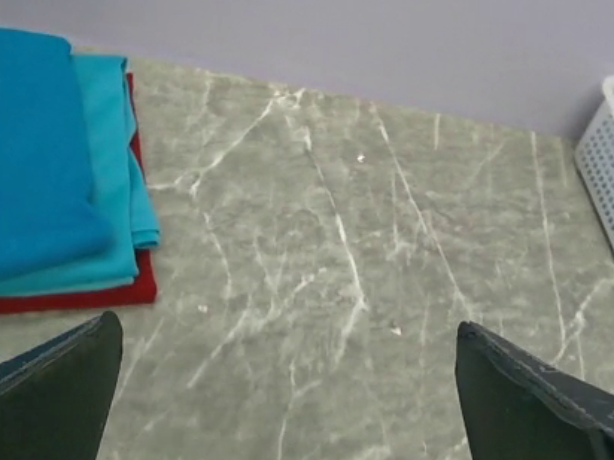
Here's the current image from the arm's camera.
Distance of the spot at x=570, y=363 from the lens? I need it in inches. Roughly is fine.
Answer:
23
Estimate the camera's range to the spot at x=431, y=228. I need it in inches. Roughly is fine.
Answer:
24
Depth reading at the spot at x=486, y=404? I need it in inches. Roughly is fine.
Answer:
5
How far does the camera sit from the spot at x=531, y=18? I need it in inches. Roughly is fine.
Answer:
25
Need depth of the spot at x=139, y=115 from the camera. I need it in inches. Roughly is fine.
Answer:
22
